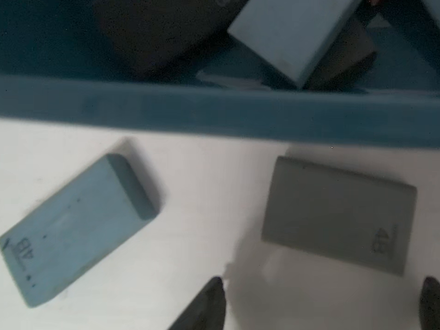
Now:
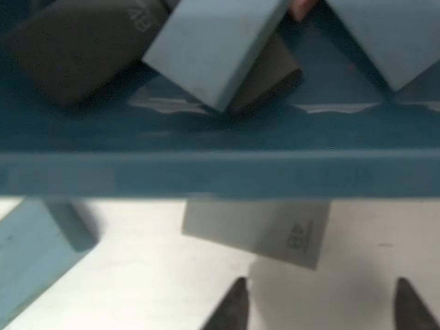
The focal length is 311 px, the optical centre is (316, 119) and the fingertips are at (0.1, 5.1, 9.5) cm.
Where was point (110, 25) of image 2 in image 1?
out of view
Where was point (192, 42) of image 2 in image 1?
[277, 16]
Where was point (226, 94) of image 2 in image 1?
[307, 69]
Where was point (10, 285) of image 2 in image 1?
[76, 246]
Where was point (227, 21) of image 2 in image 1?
out of view
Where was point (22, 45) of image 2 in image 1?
[108, 10]
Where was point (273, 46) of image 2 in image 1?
[351, 27]
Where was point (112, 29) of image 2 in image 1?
[195, 0]
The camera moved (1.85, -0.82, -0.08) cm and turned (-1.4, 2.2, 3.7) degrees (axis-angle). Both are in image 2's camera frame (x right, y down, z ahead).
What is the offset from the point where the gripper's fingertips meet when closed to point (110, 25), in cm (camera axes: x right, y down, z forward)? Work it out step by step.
Same point in image 1: out of view, so can't triangulate
Estimated depth ≈ 9.3 cm
Right of the camera ≈ -6.2 cm
Down from the camera ≈ -2.6 cm
Offset = (right, down, depth) − fingertips = (-6.2, -2.6, 9.3) − (0.1, 5.1, 9.5) = (-6.3, -7.7, -0.2) cm
Is that point where the fingertips would close? no
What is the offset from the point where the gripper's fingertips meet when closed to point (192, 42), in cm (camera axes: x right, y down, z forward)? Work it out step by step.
Same point in image 1: (277, 16)
Lens distortion: small
Without the rotation = (277, 16) rotated by (1.4, -2.2, -3.7) degrees = (258, 10)
Shift in x = 258 − 192 = 66 px
Pixels from centre = 258 − 316 = -58 px
Depth = (focal length × move right − pixels from centre × move ahead) / shift = (311 × 1.85 − (-58) × (-0.08)) / 66 = (575.35 − 4.64) / 66 = 570.71 / 66 = 8.6 cm
Right of the camera = (x − centre x) × depth / focal length = (192 − 316) × 8.6 / 311 = -3.4 cm
Down from the camera = (y − centre y) × depth / focal length = (42 − 119) × 8.6 / 311 = -2.1 cm
Offset = (right, down, depth) − fingertips = (-3.4, -2.1, 8.6) − (0.1, 5.1, 9.5) = (-3.5, -7.2, -0.9) cm
Is that point where the fingertips would close? no
